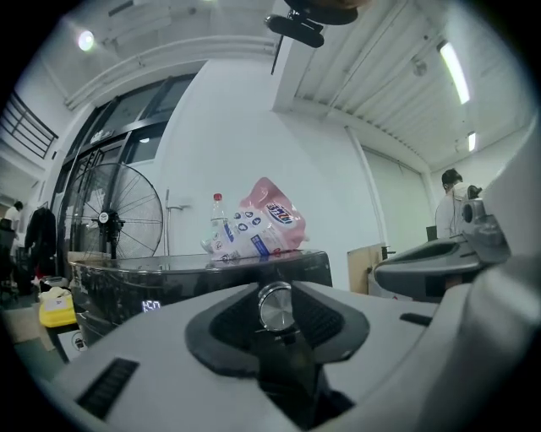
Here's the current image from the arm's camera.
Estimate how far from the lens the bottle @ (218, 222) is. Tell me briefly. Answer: Close to 41.0 cm.
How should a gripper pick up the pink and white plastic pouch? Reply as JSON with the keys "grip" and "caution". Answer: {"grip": "close gently on a loose fold or edge of the pouch", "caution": "avoid squeezing hard, since the soft plastic could burst or slip, and don't knock over the bottle beside it"}
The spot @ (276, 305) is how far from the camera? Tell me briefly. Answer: I'd estimate 14.0 cm.
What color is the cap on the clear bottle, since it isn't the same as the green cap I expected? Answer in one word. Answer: Red
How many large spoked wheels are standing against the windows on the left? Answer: There is one large spoked wheel by the windows.
